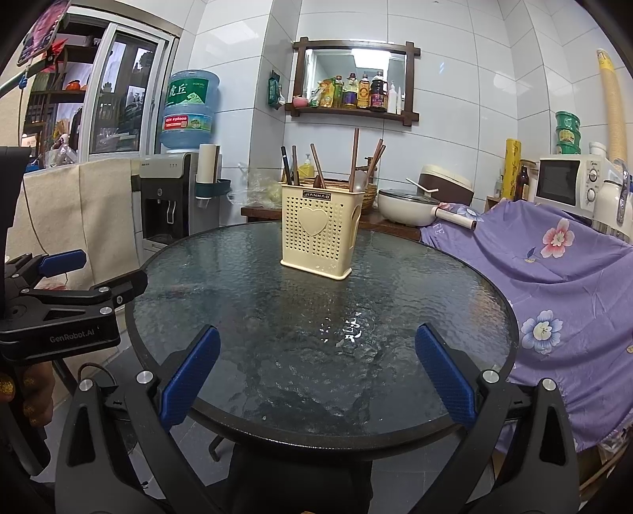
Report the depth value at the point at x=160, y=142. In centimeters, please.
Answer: 89.0 cm
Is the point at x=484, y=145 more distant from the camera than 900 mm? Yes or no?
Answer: yes
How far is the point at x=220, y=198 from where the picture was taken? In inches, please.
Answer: 45.2 in
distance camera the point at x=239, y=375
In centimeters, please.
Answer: 21.0 cm
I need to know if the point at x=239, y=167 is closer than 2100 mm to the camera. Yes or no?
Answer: yes
